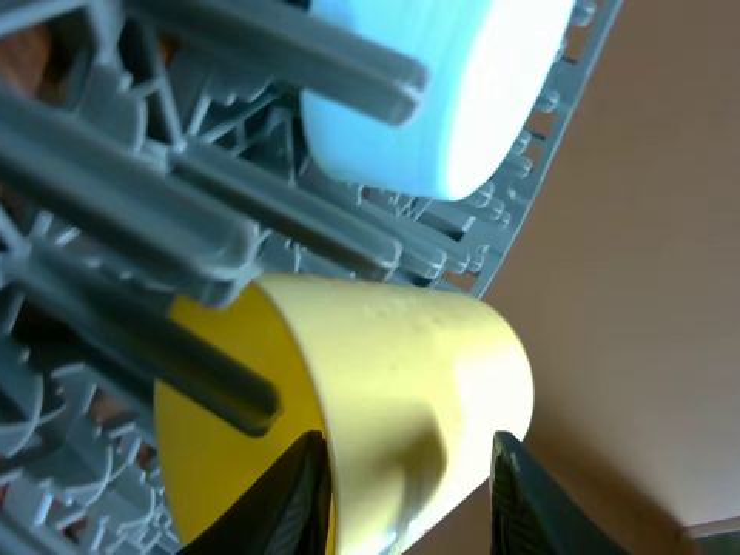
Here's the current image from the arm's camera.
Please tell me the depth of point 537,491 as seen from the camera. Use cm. 6.6
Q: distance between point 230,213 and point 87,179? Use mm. 22
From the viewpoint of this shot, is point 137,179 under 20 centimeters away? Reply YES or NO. YES.
